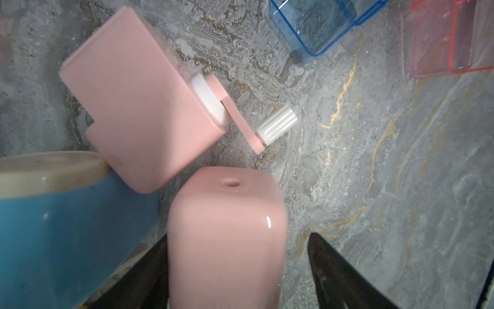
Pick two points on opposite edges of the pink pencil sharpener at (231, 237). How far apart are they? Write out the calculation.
Actual size ~ 5.1 cm
Opposite edges: (167, 237), (287, 237)
Apparent size = 287 - 167 = 120 px
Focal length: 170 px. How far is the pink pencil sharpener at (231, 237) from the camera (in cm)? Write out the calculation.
Distance = focal length * actual size / apparent size = 170 * 5.1 / 120 = 7.2 cm
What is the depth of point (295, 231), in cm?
15.4
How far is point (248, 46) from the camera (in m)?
0.13
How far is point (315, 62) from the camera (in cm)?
13.4
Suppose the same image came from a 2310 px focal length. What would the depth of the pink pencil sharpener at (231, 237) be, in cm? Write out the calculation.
Distance = focal length * actual size / apparent size = 2310 * 5.1 / 120 = 98.2 cm
